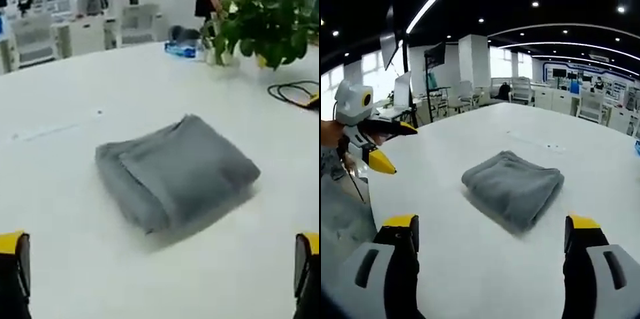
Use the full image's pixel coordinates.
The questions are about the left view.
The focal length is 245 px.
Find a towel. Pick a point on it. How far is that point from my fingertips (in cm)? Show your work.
Where the fingertips would meet: pixel (170, 221), depth ≈ 12.4 cm
Towel: pixel (176, 173), depth ≈ 31.2 cm
Ahead = object depth - fingertip depth = 31.2 - 12.4 = 18.8 cm
Right of the fingertips ≈ 0.5 cm
Down from the fingertips ≈ 0.9 cm
Total distance = sqrt(ahead^2 + right^2 + down^2) = sqrt(18.8^2 + 0.5^2 + 0.9^2) = 18.8 cm
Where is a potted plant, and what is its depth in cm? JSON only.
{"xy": [271, 24], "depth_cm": 64.7}
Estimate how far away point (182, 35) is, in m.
0.96
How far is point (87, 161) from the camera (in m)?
0.39
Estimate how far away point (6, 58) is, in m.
2.15
